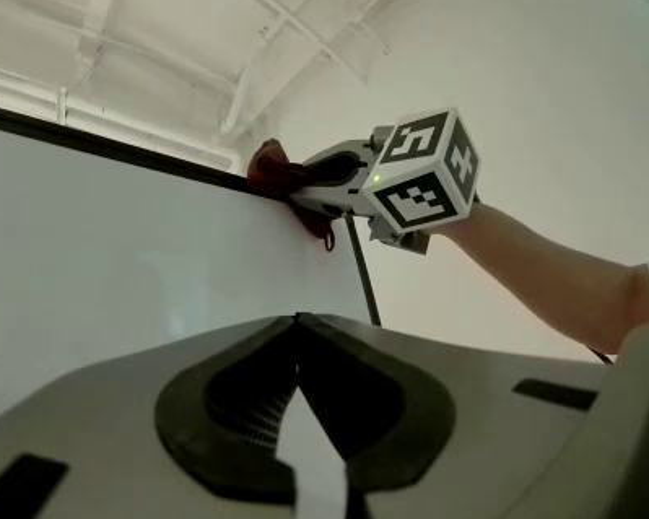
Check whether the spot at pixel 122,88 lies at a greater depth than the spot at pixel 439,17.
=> Yep.
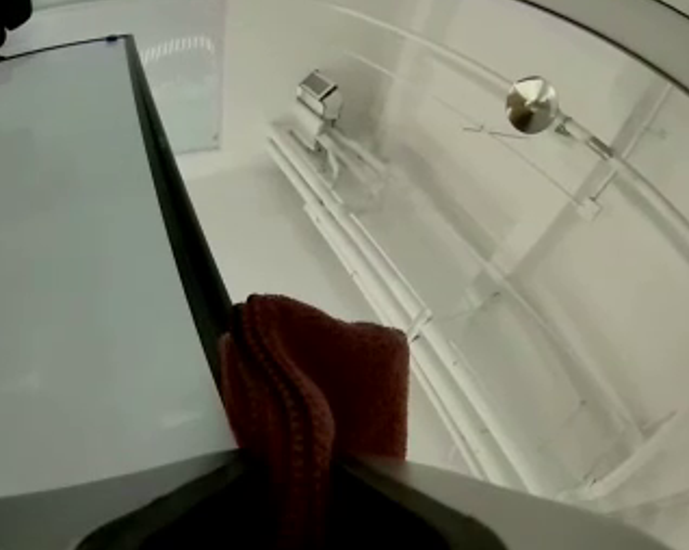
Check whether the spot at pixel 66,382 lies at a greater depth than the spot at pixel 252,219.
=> Nope.
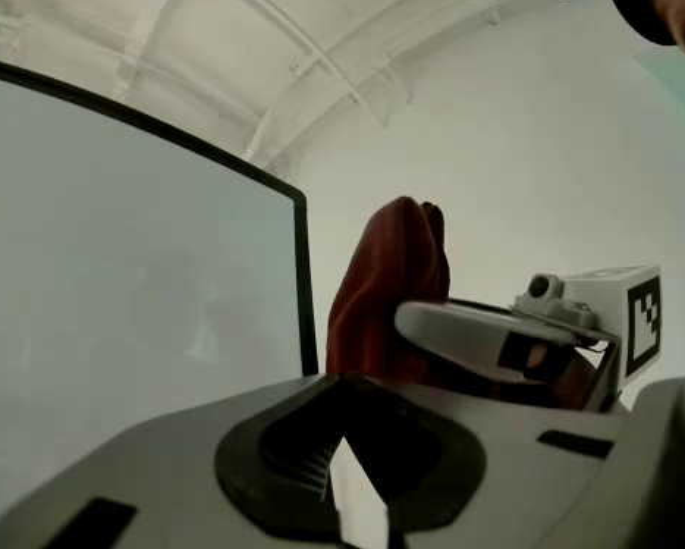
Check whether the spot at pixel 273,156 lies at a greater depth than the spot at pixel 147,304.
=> Yep.
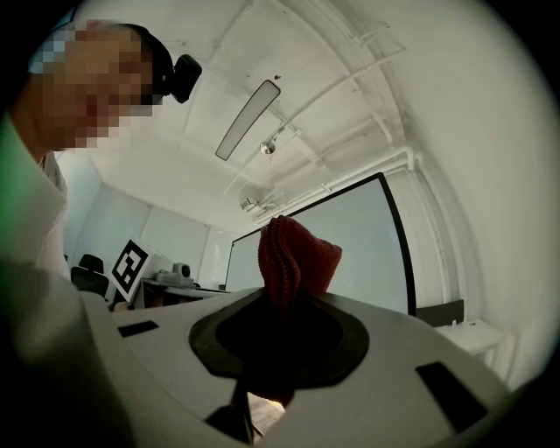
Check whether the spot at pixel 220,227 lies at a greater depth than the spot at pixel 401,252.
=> Yep.
